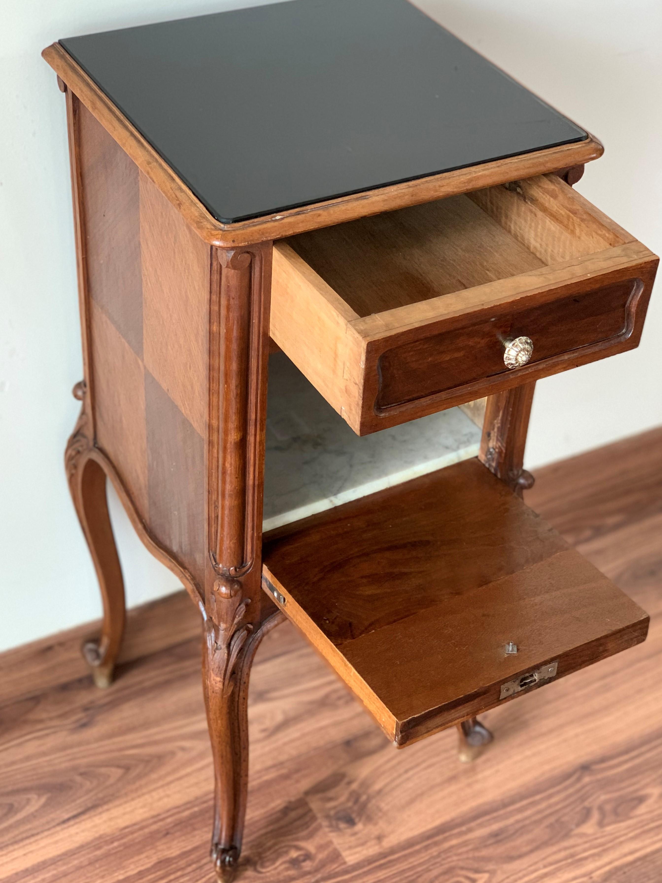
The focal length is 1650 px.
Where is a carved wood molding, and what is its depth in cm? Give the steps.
Location: (236, 418)
Edges: (222, 627), (244, 248)
Span in pixels = √((244 - 222)² + (627 - 248)²) = 380 px
Real span ≈ 31.6 cm
Depth = focal length · real span / span in pixels = 1650 · 31.6 / 380 = 137.2 cm
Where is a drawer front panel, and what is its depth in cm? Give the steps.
Location: (490, 336)
Edges: (381, 381), (641, 289)
Span in pixels = √((641 - 381)² + (381 - 289)²) = 276 px
Real span ≈ 22.0 cm
Depth = focal length · real span / span in pixels = 1650 · 22.0 / 276 = 131.5 cm
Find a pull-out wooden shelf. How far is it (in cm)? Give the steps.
Location: (446, 599)
Edges: (266, 576), (647, 626)
Span in pixels = √((647 - 266)² + (626 - 576)²) = 384 px
Real span ≈ 34.3 cm
Depth = focal length · real span / span in pixels = 1650 · 34.3 / 384 = 147.4 cm
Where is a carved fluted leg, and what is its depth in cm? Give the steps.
Location: (96, 544)
Edges: (78, 385), (110, 682)
Span in pixels = √((110 - 78)² + (682 - 385)²) = 299 px
Real span ≈ 33.3 cm
Depth = focal length · real span / span in pixels = 1650 · 33.3 / 299 = 183.8 cm
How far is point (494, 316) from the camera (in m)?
1.29
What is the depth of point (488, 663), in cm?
140.6
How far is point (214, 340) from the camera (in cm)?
133.2
